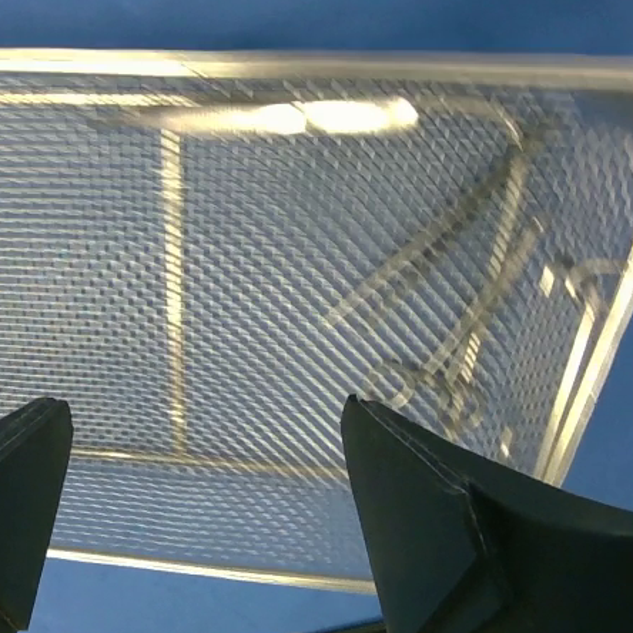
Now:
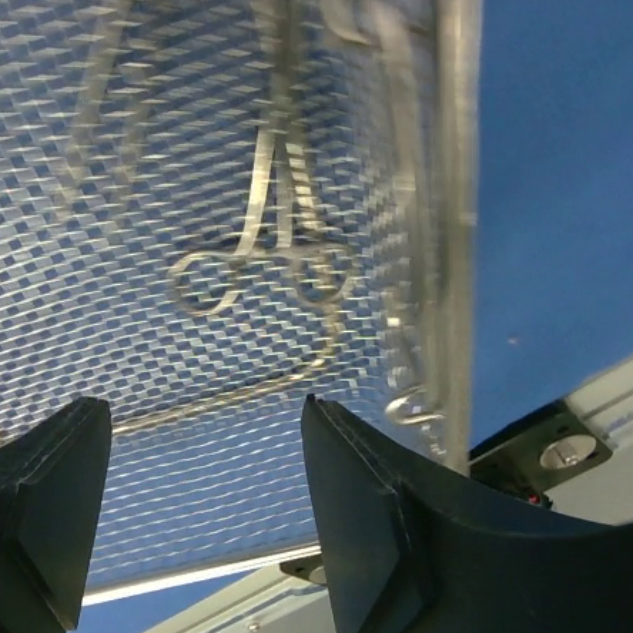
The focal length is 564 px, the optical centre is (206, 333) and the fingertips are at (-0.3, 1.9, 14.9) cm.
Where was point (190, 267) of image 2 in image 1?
[381, 372]
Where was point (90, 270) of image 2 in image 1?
[323, 351]
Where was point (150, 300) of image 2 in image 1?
[346, 382]
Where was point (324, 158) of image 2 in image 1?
[489, 337]
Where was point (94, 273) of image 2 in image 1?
[325, 354]
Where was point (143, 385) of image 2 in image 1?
[305, 440]
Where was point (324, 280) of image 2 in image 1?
[455, 412]
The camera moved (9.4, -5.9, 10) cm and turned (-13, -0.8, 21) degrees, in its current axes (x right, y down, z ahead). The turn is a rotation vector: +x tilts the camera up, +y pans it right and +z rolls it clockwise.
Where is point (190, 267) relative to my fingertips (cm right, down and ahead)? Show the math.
In image 1: (381, 372)
Lens distortion: small
Corrected for the turn = (381, 372) rotated by (13, 0.8, -21) degrees = (372, 177)
Parallax in x = 372 - 190 = 182 px
Pixels from centre = 372 - 206 = 166 px
Depth = (focal length · move right - pixels from centre · move ahead) / parallax = (564 · 9.4 - 166 · 10) / 182 = (5301.6 - 1660) / 182 = 3641.6 / 182 = 20.0 cm
Right of the camera = (x - centre x) · depth / focal length = (190 - 206) · 20.0 / 564 = -0.6 cm
Down from the camera = (y - centre y) · depth / focal length = (267 - 333) · 20.0 / 564 = -2.3 cm
Offset = (right, down, depth) - fingertips = (-0.6, -2.3, 20.0) - (-0.3, 1.9, 14.9) = (-0.3, -4.2, 5.1) cm
Between the fingers? no
